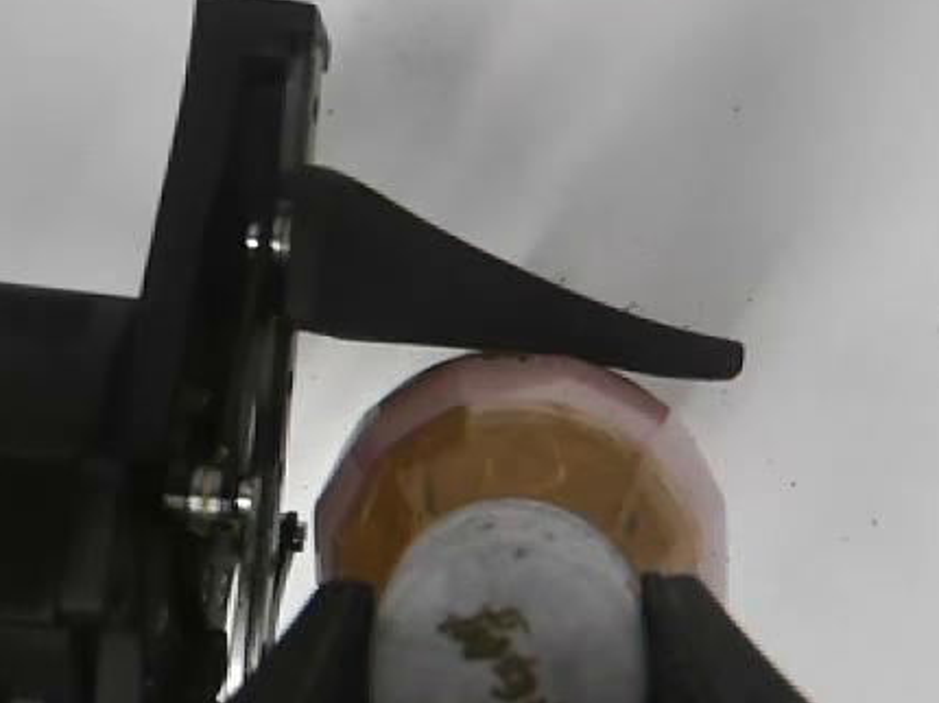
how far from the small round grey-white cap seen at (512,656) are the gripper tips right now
Approximately 1.6 centimeters.

